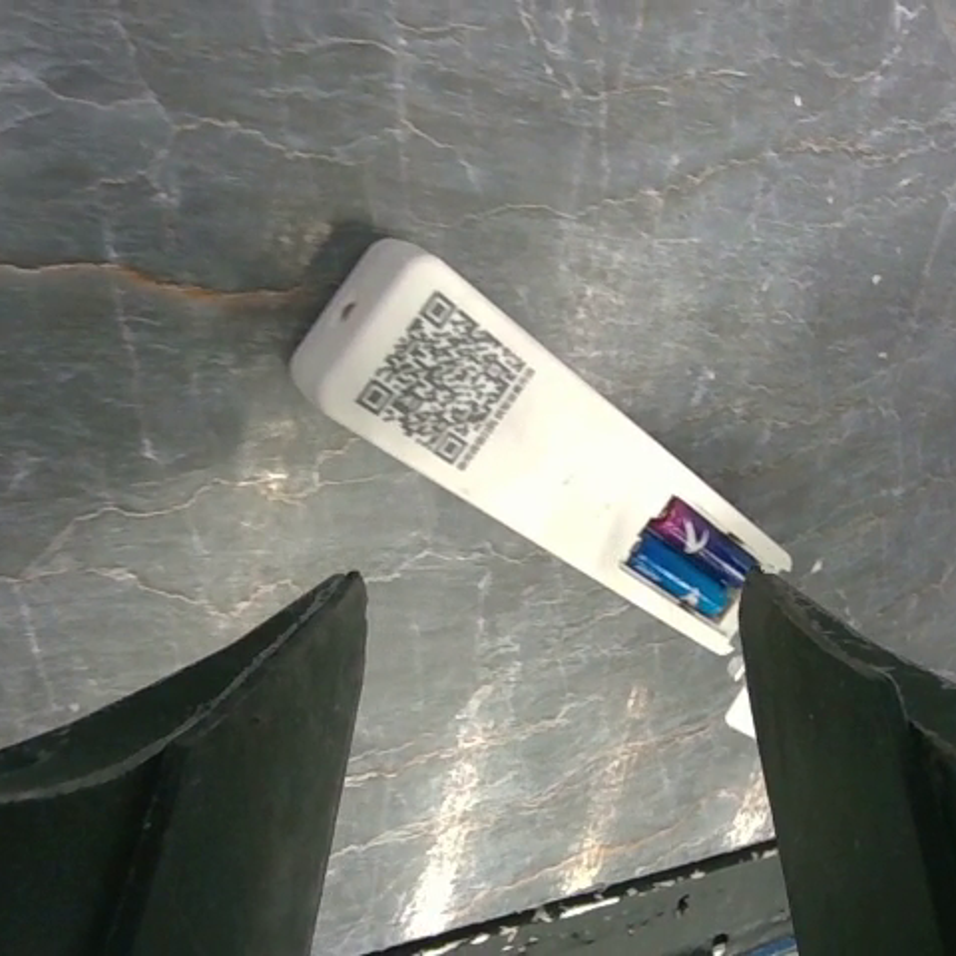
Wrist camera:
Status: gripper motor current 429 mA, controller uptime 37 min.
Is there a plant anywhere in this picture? No, there isn't.
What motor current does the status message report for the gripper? The gripper motor current is reported as 429 mA.
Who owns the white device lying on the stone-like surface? Can't tell from the photo.
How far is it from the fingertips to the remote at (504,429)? roughly 0.041 m
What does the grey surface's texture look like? Stone-like, with pale and rusty veins.
